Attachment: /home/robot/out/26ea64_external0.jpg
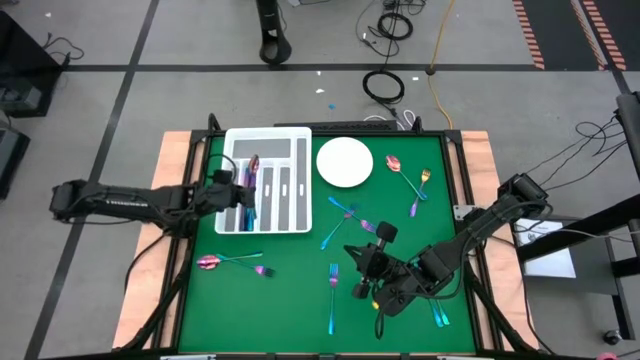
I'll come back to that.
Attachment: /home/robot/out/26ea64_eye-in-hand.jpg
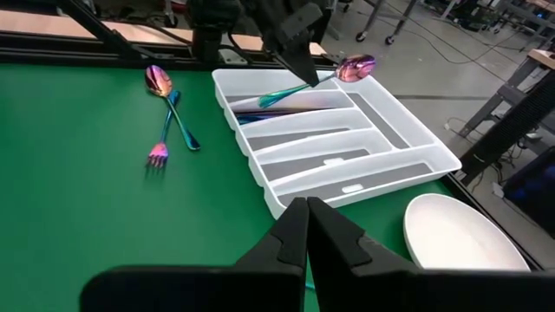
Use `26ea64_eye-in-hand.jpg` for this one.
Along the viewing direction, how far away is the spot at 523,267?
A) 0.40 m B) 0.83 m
A) 0.40 m

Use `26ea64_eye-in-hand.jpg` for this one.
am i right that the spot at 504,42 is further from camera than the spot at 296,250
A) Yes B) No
A) Yes

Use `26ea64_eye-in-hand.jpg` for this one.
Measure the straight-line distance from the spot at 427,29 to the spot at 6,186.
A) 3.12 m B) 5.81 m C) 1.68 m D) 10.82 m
B) 5.81 m

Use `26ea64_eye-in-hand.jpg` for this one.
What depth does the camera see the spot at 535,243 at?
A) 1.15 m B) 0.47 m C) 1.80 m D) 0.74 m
C) 1.80 m

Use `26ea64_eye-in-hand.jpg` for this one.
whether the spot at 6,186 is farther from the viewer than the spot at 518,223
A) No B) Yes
A) No

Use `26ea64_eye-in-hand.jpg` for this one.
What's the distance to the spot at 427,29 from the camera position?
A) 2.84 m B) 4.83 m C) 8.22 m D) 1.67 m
B) 4.83 m

